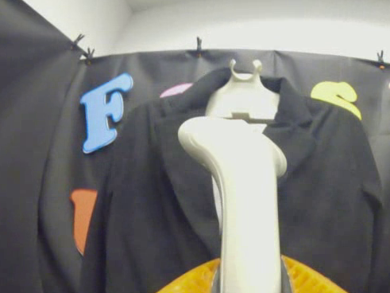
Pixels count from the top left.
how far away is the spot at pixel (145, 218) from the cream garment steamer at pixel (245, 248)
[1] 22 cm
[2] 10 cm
[1] 22 cm
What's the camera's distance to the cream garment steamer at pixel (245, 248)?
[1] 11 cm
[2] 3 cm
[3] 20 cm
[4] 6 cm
[1] 11 cm
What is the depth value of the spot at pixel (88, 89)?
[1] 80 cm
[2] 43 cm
[1] 80 cm
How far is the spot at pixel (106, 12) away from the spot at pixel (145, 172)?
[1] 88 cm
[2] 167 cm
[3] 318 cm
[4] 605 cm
[2] 167 cm
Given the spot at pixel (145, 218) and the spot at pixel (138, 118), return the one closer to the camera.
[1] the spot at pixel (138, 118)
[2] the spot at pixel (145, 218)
[2] the spot at pixel (145, 218)
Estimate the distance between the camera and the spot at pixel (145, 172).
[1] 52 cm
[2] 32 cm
[2] 32 cm
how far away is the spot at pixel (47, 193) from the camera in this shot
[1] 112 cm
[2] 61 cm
[2] 61 cm
